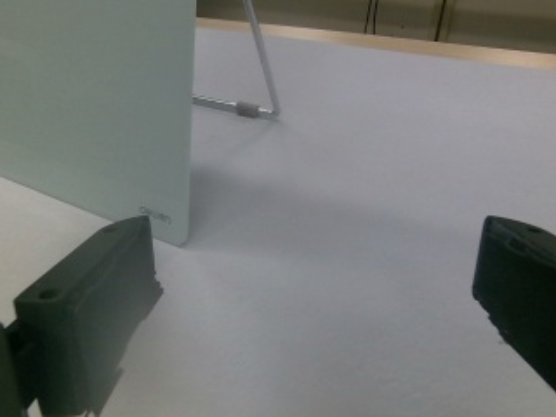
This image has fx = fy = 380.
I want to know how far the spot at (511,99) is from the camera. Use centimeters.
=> 32.5 centimeters
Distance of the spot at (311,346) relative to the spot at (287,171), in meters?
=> 0.126 meters
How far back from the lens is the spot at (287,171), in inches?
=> 9.9 inches
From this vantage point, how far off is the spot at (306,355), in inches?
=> 6.0 inches
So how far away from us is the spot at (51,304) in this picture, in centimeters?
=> 5.8 centimeters
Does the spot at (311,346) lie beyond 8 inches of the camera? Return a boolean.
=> false
